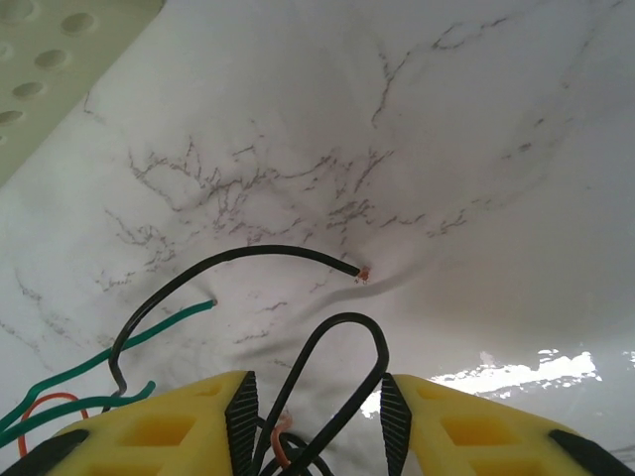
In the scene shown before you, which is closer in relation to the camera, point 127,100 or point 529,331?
point 529,331

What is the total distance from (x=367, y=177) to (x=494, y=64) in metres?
0.039

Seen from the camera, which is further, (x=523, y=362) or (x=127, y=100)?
(x=127, y=100)

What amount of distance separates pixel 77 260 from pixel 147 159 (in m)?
0.063

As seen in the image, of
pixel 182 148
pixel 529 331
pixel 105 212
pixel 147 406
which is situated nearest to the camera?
pixel 147 406

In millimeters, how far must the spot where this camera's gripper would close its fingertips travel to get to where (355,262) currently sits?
37

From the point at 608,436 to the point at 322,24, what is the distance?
0.418 ft

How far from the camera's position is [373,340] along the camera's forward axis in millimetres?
118

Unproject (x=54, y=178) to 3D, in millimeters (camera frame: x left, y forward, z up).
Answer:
(105, 155, 25)

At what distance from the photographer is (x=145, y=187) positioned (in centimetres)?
13.7

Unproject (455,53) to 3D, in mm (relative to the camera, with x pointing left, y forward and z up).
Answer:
(-32, 89, 43)

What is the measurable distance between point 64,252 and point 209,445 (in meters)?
0.140

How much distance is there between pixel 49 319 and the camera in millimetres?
182

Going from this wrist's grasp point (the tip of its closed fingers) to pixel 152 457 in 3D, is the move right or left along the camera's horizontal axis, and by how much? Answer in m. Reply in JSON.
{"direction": "left", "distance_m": 0.025}

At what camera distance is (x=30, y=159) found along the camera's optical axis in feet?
0.513

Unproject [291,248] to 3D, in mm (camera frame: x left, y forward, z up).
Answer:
(8, 119, -2)

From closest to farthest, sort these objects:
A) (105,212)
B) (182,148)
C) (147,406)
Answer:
(147,406)
(182,148)
(105,212)

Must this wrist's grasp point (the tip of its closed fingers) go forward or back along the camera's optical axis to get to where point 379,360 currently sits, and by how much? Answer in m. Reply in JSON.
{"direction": "forward", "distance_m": 0.022}

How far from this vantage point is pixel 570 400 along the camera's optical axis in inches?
3.93

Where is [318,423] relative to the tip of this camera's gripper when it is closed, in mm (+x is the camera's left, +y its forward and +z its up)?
(0, 41, -28)

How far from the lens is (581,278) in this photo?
0.091 meters

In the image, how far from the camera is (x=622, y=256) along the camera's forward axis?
0.087 metres

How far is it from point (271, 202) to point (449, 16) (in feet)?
0.219

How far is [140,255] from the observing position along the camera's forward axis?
14.7 cm

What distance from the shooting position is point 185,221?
134 millimetres

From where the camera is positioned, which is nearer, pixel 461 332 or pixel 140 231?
pixel 461 332

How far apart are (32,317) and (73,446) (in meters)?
0.161
